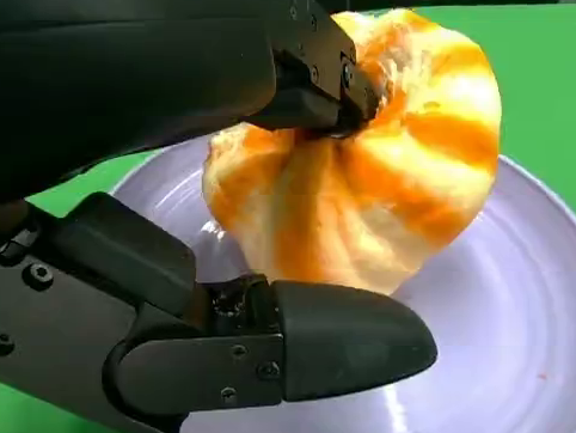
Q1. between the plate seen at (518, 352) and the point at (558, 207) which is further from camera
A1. the point at (558, 207)

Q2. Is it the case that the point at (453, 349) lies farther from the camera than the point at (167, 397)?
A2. yes

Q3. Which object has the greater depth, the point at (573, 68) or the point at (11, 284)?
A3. the point at (573, 68)

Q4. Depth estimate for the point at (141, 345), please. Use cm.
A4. 8.3cm

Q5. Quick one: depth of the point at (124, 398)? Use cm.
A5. 8.5cm

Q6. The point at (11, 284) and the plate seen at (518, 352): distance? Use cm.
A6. 16.2cm

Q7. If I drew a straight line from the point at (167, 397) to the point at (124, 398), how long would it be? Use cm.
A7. 0.8cm

